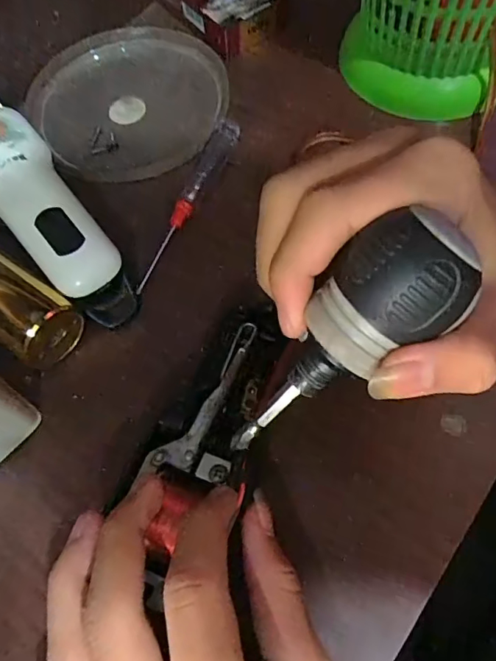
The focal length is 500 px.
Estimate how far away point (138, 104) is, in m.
0.33
